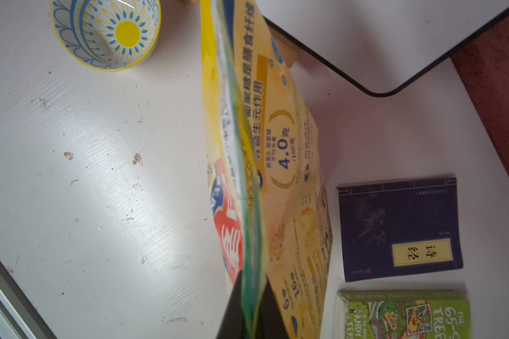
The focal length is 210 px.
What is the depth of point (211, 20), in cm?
7.3
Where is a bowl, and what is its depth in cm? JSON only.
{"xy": [103, 9], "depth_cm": 27.6}
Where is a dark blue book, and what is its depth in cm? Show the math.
Position in the image: (399, 217)
Endpoints: (341, 234), (458, 224)
Size in the image = √((458 - 341)² + (234 - 224)²) = 117 px
Real size ≈ 18.4 cm
Distance = focal length × real size / size in the image = 210 × 18.4 / 117 = 33.0 cm
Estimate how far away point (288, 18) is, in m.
0.240
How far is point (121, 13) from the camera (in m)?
0.281
